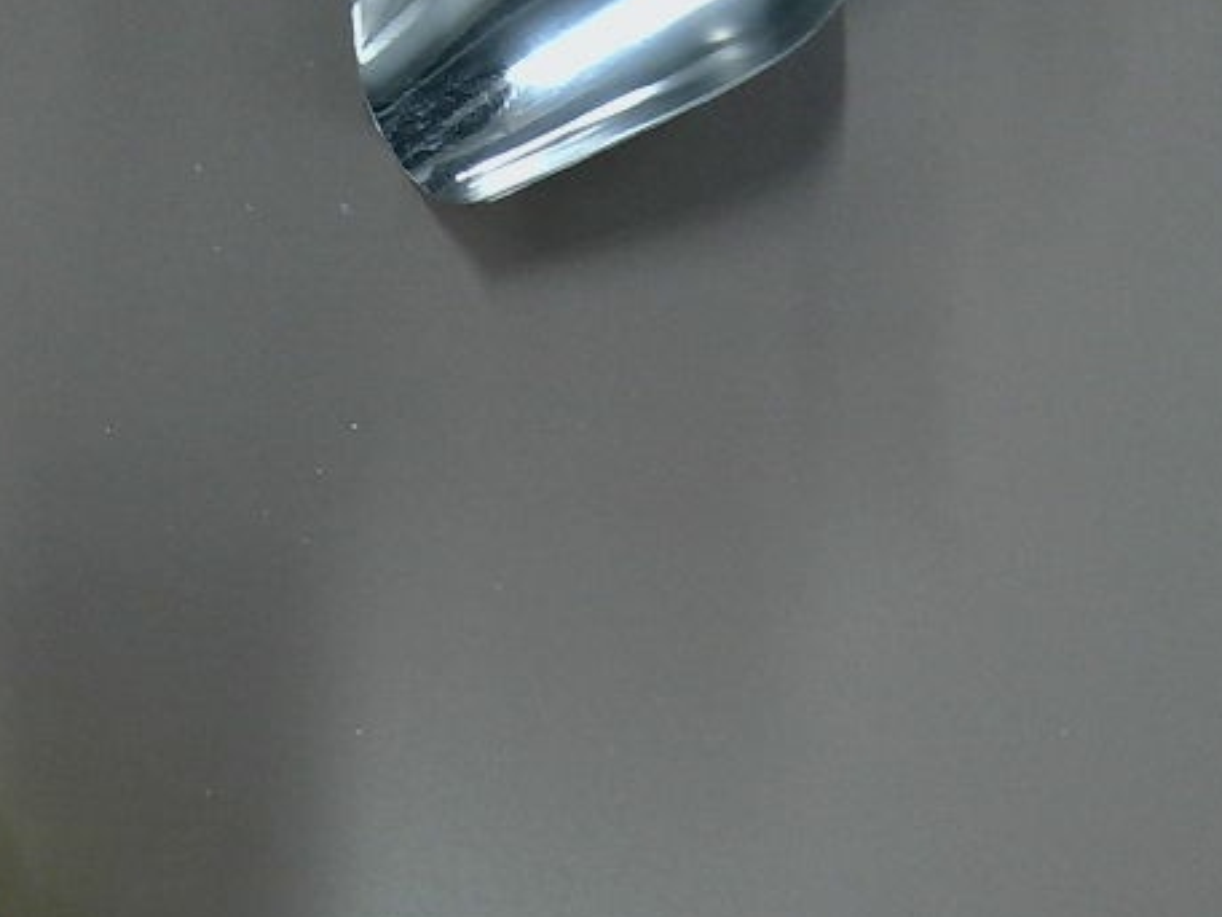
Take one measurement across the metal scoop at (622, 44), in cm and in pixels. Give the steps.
True span ≈ 12.0 cm
Endpoints: (352, 44), (805, 44)
Span in pixels = 805 − 352 = 453 px
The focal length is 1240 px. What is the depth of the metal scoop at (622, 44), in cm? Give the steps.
Distance from the camera = focal length × true span / span in pixels = 1240 × 12.0 / 453 = 32.8 cm
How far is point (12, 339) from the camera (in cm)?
35.3
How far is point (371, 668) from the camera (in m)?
0.349
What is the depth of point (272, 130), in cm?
35.3
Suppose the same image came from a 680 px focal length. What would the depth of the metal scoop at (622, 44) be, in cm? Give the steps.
Distance from the camera = focal length × true span / span in pixels = 680 × 12.0 / 453 = 18.0 cm
